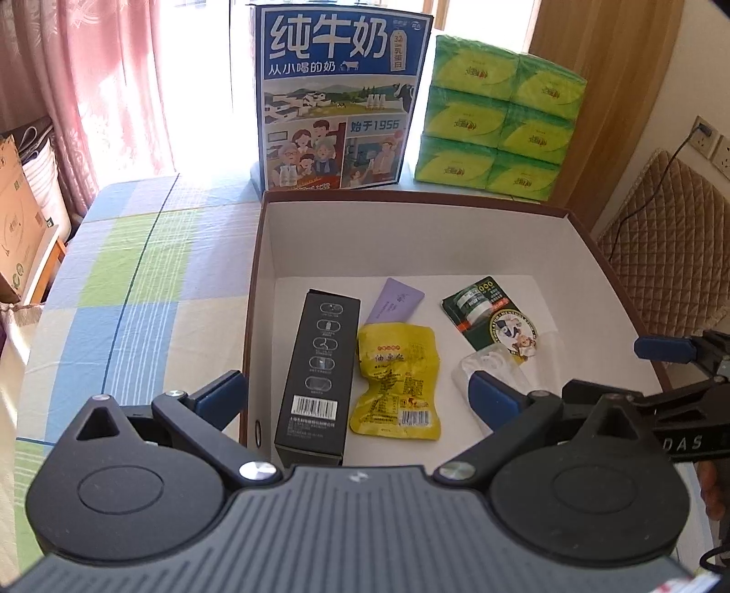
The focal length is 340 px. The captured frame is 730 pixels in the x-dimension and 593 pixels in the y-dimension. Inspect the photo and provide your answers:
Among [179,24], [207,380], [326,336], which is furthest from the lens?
[179,24]

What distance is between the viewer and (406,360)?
301 millimetres

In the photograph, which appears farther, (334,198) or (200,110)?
(200,110)

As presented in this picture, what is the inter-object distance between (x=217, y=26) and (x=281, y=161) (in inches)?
43.70

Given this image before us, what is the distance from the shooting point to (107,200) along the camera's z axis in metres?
0.45

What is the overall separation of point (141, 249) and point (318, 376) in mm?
328

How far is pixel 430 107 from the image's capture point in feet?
1.47

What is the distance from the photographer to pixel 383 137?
1.482ft

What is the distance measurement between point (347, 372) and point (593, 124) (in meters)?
0.79

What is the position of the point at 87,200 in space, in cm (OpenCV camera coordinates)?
(-122.0, -40.5, 113.7)

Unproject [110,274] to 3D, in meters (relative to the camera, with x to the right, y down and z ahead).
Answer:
(-0.318, -0.020, 0.352)

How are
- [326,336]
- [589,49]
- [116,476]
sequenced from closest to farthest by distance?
[116,476] < [326,336] < [589,49]

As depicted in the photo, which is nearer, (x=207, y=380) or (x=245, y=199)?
(x=207, y=380)

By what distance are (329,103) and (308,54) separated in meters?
0.07

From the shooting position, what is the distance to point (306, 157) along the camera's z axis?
427mm

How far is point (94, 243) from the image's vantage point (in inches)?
14.98

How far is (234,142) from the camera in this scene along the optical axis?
1289 millimetres

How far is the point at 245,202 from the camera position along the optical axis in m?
0.47

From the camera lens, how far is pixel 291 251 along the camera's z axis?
1.146 feet

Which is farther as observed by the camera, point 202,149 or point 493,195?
point 202,149

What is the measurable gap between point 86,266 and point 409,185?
50.7 centimetres

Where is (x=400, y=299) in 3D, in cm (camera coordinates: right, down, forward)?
(4.5, 1.0, 35.6)

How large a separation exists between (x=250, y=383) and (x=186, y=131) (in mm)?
1352
